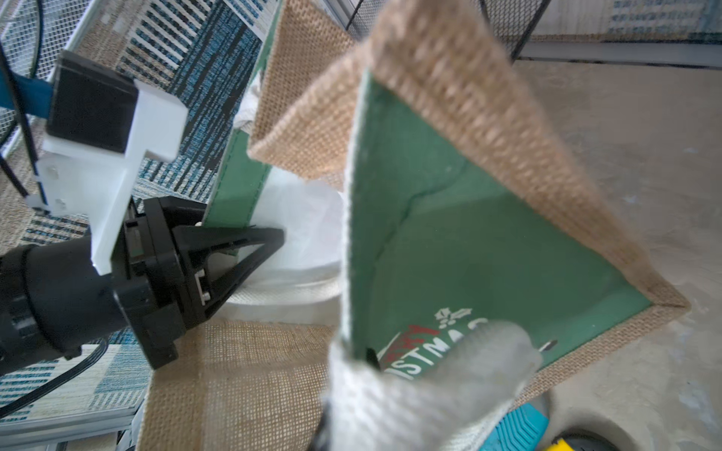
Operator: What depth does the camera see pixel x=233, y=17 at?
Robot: Pixel x=233, y=17 appears at a camera distance of 0.444 metres.
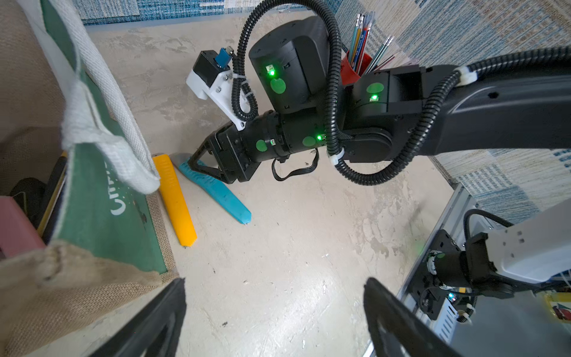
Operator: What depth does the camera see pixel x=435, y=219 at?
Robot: Pixel x=435, y=219 appears at a camera distance of 0.506 metres.
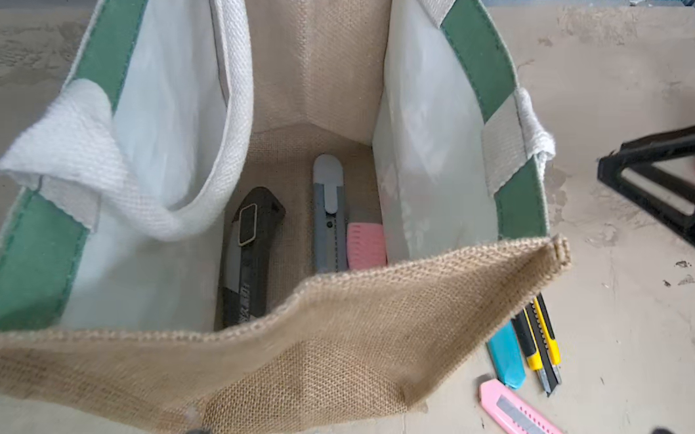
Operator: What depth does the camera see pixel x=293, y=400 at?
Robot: Pixel x=293, y=400 appears at a camera distance of 0.307 metres.
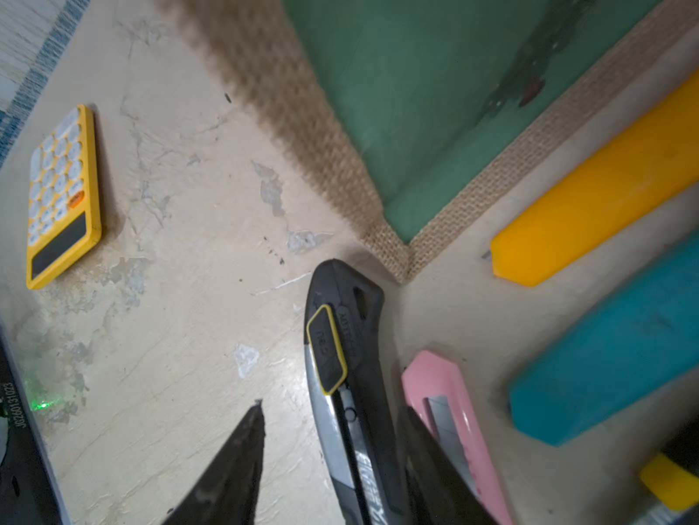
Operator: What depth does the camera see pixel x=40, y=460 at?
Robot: Pixel x=40, y=460 appears at a camera distance of 0.214 metres.
